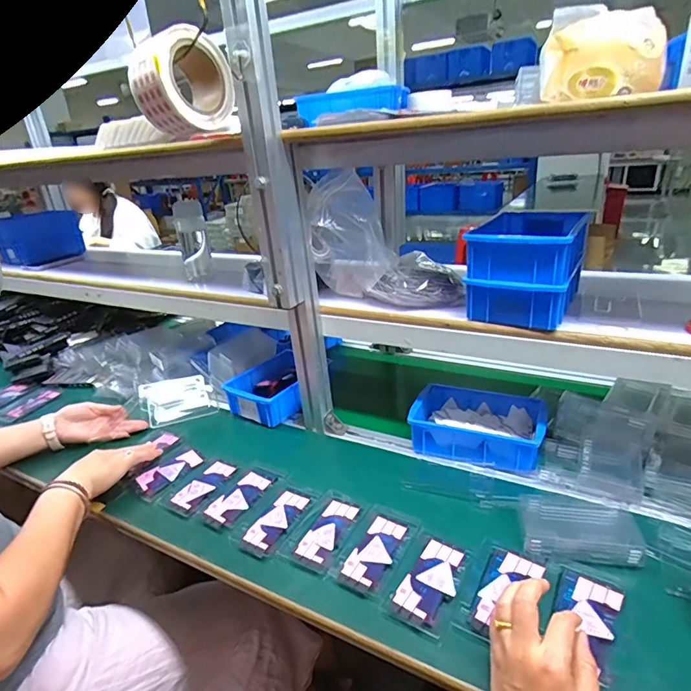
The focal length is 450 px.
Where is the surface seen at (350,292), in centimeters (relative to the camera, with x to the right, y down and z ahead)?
(1.0, -9.2, 79.6)

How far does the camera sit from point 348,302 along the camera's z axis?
764mm

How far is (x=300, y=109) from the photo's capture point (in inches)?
33.93

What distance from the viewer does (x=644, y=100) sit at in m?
0.43

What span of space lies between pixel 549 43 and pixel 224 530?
749 millimetres

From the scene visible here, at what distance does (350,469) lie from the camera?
2.408 ft

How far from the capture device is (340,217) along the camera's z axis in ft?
2.25

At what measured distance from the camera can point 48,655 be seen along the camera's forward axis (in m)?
0.61

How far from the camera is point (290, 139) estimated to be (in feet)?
2.07

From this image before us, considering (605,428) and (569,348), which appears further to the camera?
(605,428)

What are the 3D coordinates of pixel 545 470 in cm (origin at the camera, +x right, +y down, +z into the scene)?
(29.1, 18.2, 66.2)

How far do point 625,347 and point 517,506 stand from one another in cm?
24.9

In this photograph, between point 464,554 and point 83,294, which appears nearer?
point 464,554

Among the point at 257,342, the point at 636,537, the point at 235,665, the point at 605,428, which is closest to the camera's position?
the point at 636,537

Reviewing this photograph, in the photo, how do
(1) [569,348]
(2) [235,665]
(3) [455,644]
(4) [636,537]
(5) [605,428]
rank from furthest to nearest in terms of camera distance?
(2) [235,665]
(5) [605,428]
(1) [569,348]
(4) [636,537]
(3) [455,644]

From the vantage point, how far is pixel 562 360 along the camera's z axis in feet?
2.05

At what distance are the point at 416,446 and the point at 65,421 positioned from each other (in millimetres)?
638

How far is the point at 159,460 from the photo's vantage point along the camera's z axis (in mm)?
778

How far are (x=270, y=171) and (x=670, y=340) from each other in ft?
1.80

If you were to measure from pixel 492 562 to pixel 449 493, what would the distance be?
0.13 metres

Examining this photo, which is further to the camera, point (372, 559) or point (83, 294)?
point (83, 294)

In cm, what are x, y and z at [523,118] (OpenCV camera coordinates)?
(19.2, -24.5, 49.0)

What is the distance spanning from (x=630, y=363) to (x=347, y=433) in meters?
0.45
